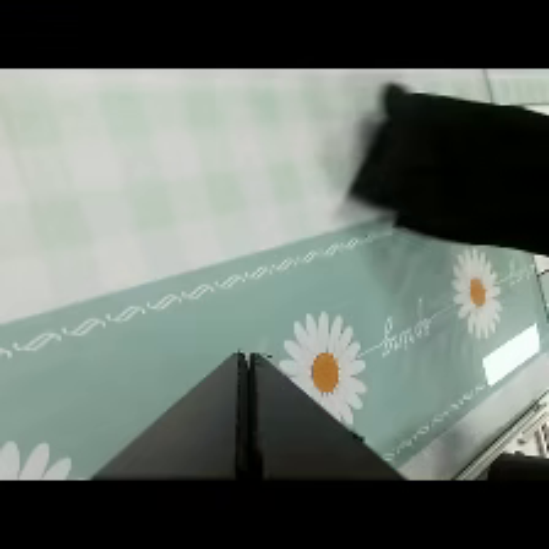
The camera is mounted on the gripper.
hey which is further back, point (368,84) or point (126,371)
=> point (368,84)
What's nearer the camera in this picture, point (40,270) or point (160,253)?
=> point (40,270)
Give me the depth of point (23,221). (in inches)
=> around 16 inches
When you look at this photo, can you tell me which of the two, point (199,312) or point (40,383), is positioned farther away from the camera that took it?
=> point (199,312)
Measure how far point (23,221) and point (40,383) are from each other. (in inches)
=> around 4 inches
